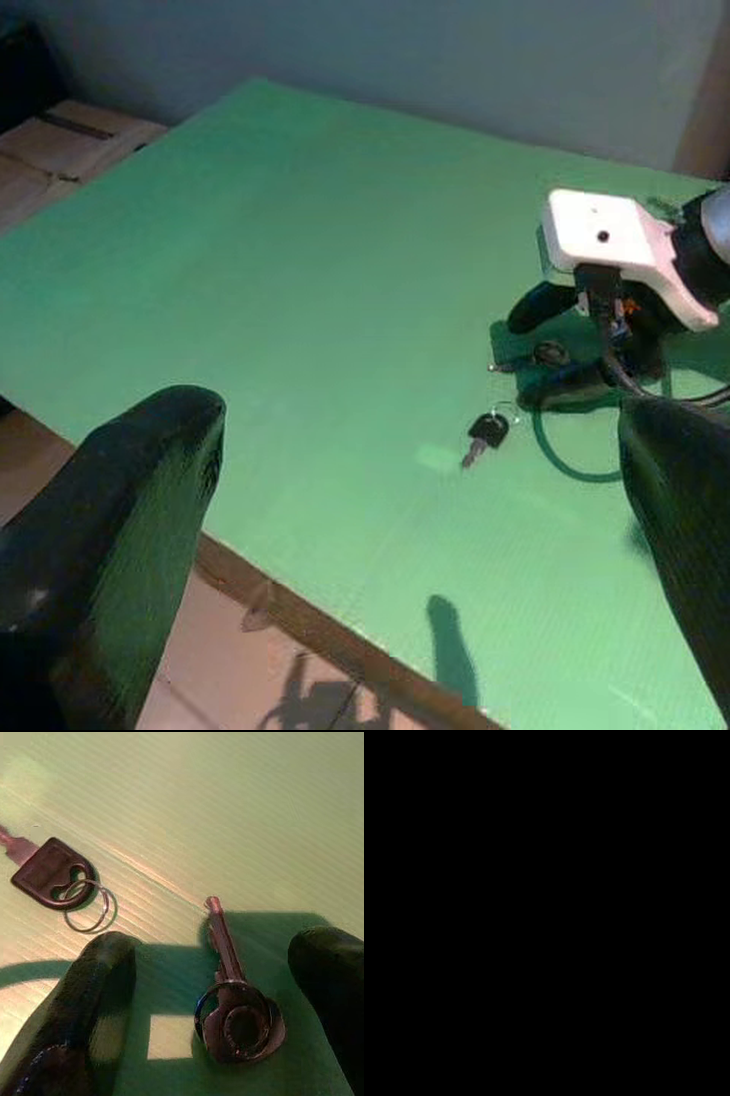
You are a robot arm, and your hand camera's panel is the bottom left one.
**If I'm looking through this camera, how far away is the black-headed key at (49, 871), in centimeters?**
Roughly 10.9 cm

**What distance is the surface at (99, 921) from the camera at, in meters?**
Roughly 0.110 m

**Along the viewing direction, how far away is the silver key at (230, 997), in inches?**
Roughly 3.9 in

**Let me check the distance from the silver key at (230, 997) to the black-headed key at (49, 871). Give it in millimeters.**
Roughly 68 mm

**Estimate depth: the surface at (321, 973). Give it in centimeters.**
Roughly 8.5 cm

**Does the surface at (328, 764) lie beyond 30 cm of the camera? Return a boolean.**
False

